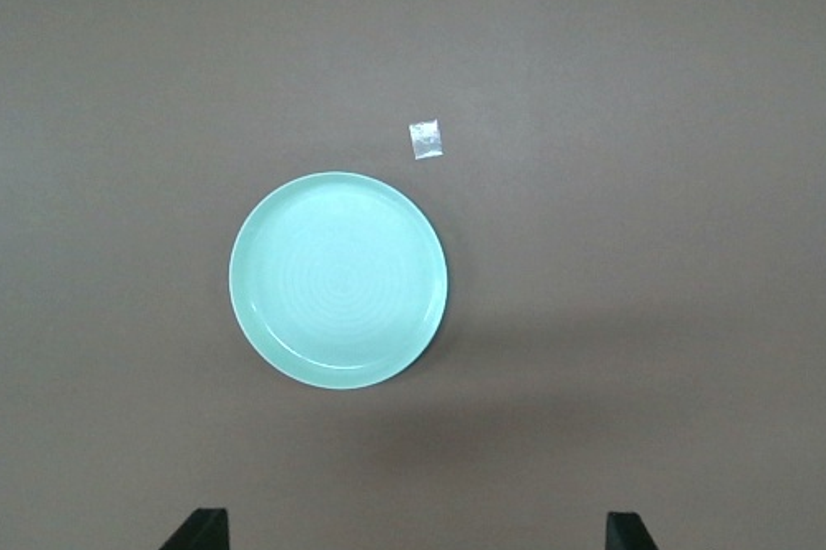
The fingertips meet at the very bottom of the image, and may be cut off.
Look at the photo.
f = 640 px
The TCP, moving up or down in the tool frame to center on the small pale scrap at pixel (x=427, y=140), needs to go 15 cm up.
